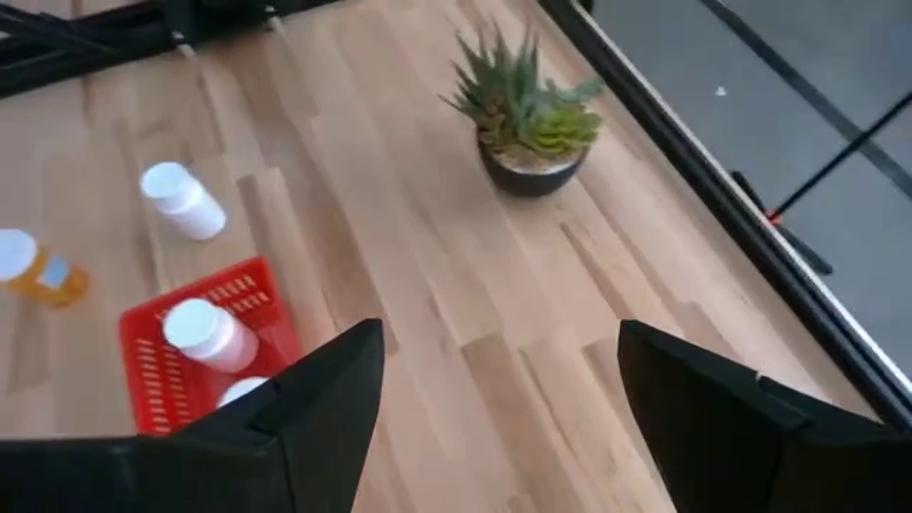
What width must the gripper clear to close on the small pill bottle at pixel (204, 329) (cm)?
4
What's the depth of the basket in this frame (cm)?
36
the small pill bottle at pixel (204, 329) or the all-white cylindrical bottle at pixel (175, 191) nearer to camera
small pill bottle
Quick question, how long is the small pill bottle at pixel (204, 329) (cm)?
7
